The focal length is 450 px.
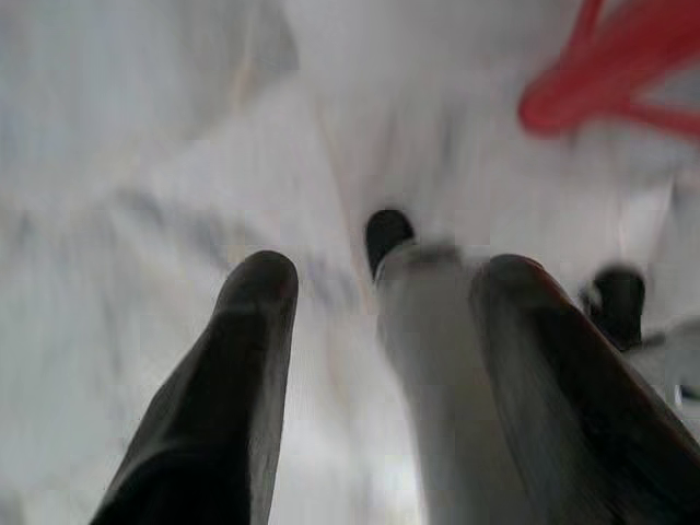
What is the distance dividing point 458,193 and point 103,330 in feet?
1.88

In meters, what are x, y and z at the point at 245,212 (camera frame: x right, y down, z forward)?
(-0.152, -0.072, 0.646)

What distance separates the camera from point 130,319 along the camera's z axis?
0.67m

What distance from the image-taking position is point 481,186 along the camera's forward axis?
61.7 centimetres

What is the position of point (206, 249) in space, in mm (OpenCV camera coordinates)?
(-213, -18, 655)

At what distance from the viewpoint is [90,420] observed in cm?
69.5

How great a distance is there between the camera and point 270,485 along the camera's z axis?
79 millimetres

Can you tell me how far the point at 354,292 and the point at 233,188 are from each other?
0.23 meters

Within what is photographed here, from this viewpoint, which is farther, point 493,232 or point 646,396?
point 493,232

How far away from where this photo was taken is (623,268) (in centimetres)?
52.6

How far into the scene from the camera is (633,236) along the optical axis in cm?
61.2

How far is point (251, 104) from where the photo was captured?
0.63m

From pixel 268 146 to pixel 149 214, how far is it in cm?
20.7

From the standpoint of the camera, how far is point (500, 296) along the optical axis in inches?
3.46

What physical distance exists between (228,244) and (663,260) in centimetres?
62.1

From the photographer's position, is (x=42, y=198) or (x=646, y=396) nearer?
(x=646, y=396)

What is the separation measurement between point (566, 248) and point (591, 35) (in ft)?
0.91

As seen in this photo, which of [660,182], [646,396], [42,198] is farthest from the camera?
[42,198]

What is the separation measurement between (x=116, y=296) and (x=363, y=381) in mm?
395

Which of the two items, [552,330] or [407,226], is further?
[407,226]

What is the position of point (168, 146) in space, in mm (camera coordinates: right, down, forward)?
(-265, -170, 646)

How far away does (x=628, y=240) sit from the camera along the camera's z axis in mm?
613

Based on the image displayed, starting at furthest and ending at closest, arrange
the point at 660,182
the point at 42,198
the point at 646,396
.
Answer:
the point at 42,198 > the point at 660,182 > the point at 646,396
